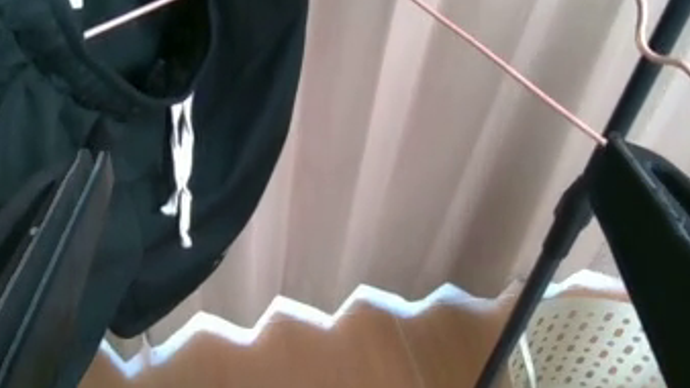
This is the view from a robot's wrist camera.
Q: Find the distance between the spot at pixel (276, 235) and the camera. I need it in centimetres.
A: Approximately 132.2 cm
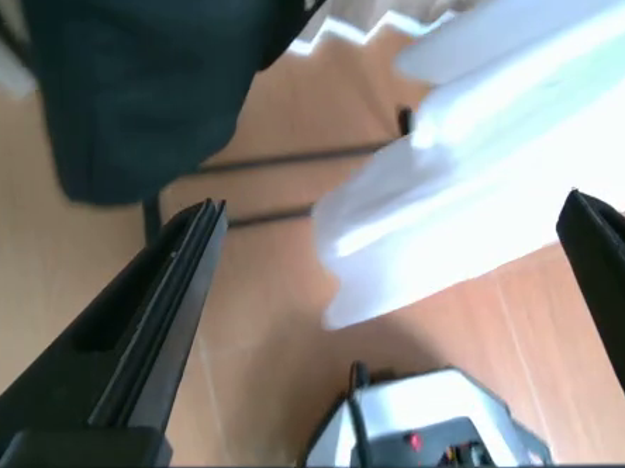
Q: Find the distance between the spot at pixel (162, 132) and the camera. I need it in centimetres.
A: Approximately 52.6 cm
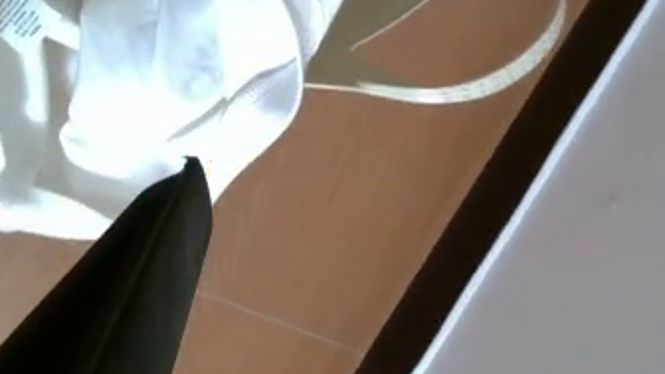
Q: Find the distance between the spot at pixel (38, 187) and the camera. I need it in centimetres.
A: Approximately 33.0 cm
